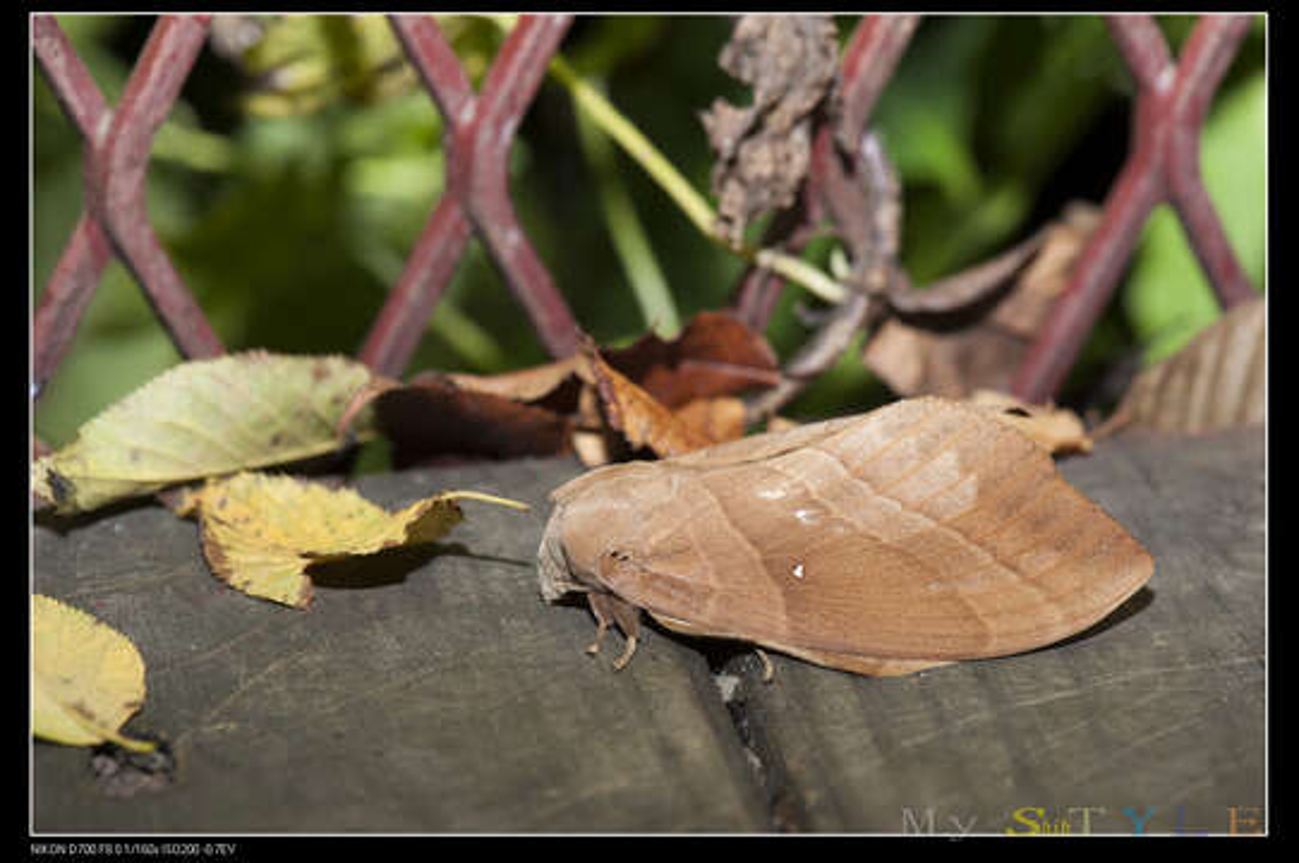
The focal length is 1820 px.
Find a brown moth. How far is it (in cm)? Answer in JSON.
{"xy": [847, 542], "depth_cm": 14.4}
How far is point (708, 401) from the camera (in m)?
0.17
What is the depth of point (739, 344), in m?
0.17
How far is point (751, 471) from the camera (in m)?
0.15
